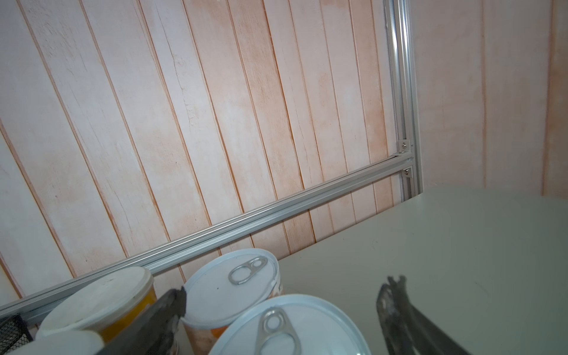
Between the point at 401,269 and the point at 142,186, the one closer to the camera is the point at 401,269.
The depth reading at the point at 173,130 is 0.35 m.
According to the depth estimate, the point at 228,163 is 0.38 m from the camera.
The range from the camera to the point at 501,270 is 0.17 m.
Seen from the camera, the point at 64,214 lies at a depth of 0.31 m.
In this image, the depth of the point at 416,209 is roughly 0.29 m.
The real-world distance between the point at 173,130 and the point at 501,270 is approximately 0.44 m.
